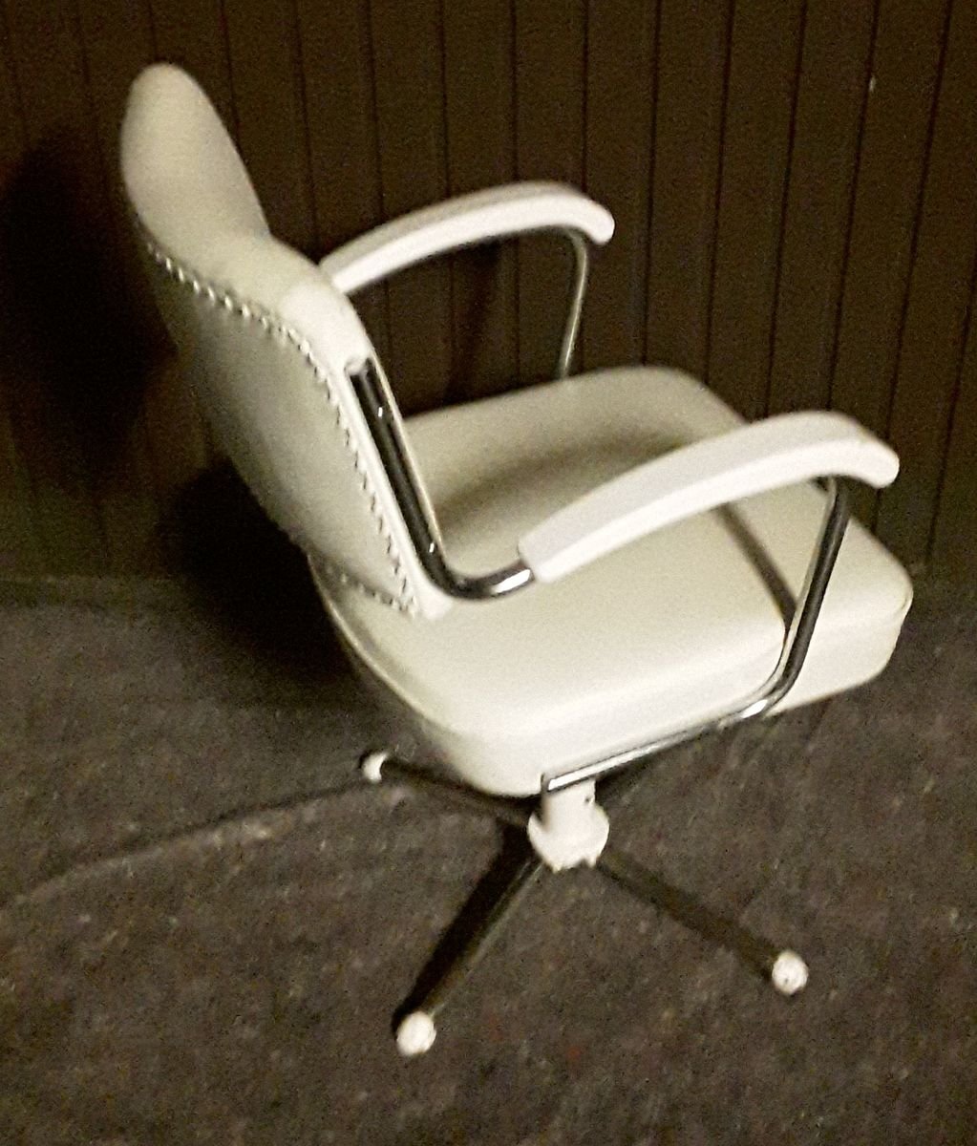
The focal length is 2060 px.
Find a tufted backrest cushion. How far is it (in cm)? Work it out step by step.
Position in the image: (264, 344)
Edge pixels: (140, 78), (406, 609)
Span in pixels = √((406 - 140)² + (609 - 78)²) = 594 px
True span ≈ 46.0 cm
Depth = focal length · true span / span in pixels = 2060 · 46.0 / 594 = 159.5 cm
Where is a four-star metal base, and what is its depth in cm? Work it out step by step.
Position in the image: (523, 880)
Edge pixels: (365, 774), (801, 959)
Span in pixels = √((801 - 365)² + (959 - 774)²) = 474 px
True span ≈ 49.9 cm
Depth = focal length · true span / span in pixels = 2060 · 49.9 / 474 = 216.9 cm
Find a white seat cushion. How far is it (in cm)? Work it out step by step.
Position in the image: (613, 606)
Edge pixels: (329, 606), (898, 569)
Span in pixels = √((898 - 329)² + (606 - 569)²) = 570 px
True span ≈ 51.3 cm
Depth = focal length · true span / span in pixels = 2060 · 51.3 / 570 = 185.4 cm
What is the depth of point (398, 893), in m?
2.255
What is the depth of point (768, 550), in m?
1.899
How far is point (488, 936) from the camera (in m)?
2.131
